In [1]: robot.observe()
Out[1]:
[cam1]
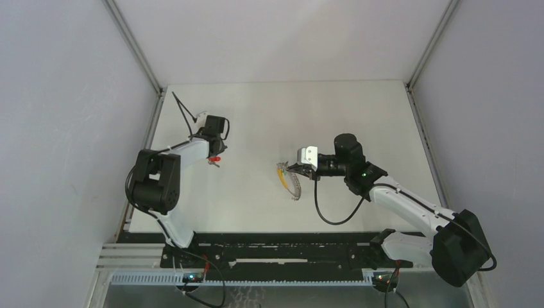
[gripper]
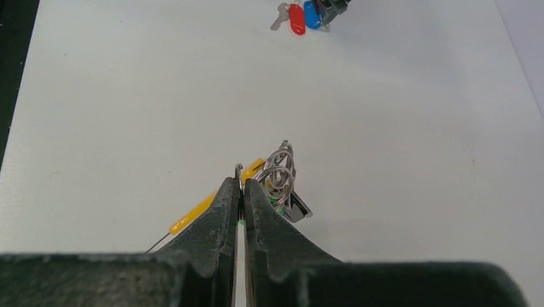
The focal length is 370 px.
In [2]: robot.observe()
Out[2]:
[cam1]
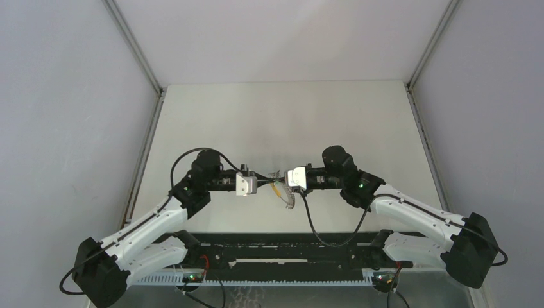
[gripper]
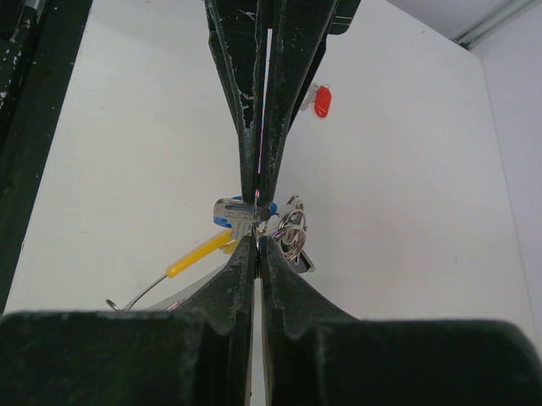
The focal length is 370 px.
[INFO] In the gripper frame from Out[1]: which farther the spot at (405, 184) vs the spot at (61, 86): The spot at (405, 184).
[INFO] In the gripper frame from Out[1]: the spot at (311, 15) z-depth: 18.7 in.
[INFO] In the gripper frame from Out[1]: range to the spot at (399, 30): 21.2 in.
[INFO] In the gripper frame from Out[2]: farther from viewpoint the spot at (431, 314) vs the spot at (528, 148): The spot at (528, 148).
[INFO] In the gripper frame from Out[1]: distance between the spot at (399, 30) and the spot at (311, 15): 5.9 in.
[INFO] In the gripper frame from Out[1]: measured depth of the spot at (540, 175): 21.0 in.
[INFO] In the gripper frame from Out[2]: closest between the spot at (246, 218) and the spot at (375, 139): The spot at (246, 218).
